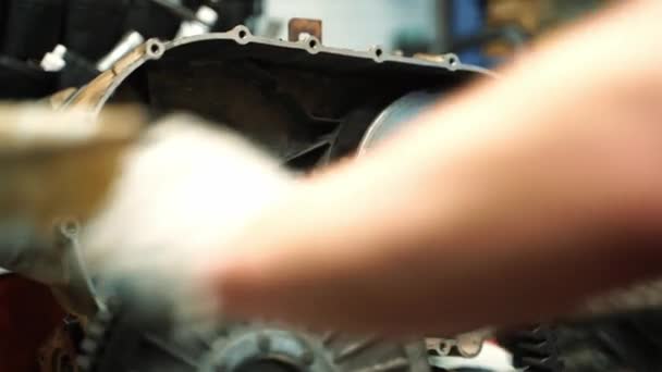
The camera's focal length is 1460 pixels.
Query: Between the white work glove and the cast aluminum part located at (244, 38), which is at greater depth?
Result: the cast aluminum part
